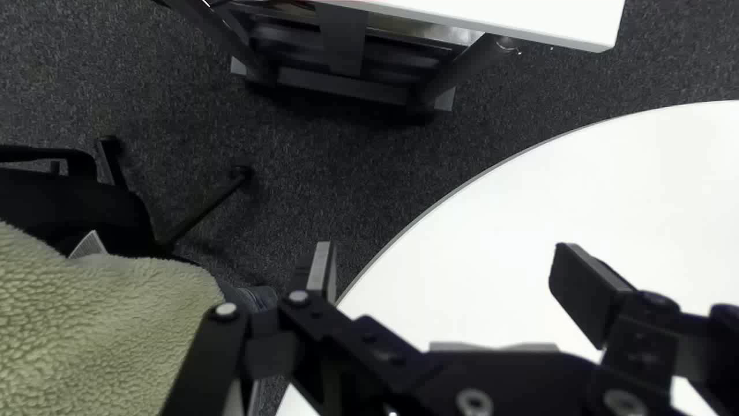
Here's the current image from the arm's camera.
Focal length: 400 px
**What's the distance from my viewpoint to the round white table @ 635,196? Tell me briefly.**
Approximately 45.6 cm.

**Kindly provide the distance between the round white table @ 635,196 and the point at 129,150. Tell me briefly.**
approx 120.5 cm

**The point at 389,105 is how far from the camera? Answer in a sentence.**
That's 114.7 cm.

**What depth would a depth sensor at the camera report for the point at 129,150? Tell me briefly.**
113.4 cm.

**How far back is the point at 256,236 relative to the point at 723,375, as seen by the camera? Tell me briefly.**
Something like 107.5 cm.

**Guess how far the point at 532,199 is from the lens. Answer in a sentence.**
The point at 532,199 sits about 45.2 cm away.

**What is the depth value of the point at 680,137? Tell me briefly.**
Maybe 44.8 cm.

